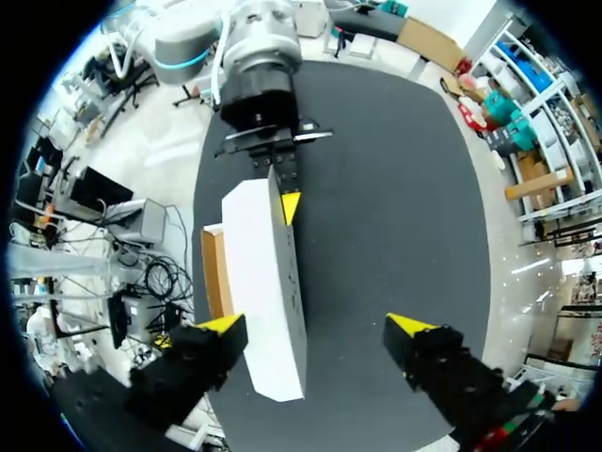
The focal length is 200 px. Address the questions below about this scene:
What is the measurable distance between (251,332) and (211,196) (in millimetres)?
294

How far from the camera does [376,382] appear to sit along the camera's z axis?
306mm

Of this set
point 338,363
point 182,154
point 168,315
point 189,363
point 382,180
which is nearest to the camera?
point 189,363

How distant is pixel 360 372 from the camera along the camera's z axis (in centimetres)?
30.7

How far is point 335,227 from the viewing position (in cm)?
34.0

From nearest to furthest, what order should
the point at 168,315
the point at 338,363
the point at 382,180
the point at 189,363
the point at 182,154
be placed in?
1. the point at 189,363
2. the point at 338,363
3. the point at 382,180
4. the point at 168,315
5. the point at 182,154

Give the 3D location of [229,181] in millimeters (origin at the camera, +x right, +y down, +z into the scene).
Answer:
(-163, -114, 337)

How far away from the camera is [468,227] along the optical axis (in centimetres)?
36.9

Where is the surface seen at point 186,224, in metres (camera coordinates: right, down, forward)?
(-0.732, -0.097, 0.954)

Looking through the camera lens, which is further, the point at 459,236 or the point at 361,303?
the point at 459,236

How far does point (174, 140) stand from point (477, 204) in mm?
1867

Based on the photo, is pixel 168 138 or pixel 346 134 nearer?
pixel 346 134

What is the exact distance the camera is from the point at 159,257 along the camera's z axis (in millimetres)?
877

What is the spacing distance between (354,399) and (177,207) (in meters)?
1.24

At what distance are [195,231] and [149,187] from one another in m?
1.33

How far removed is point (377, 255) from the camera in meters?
0.34

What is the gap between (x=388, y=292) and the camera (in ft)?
1.09

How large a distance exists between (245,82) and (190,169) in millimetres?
1326

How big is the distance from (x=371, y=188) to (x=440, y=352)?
33.7cm

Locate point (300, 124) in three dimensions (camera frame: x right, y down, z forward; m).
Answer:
(-0.016, -0.132, 0.194)

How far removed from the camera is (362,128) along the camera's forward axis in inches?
14.86

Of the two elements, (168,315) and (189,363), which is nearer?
(189,363)

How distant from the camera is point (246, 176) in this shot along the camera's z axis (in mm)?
341
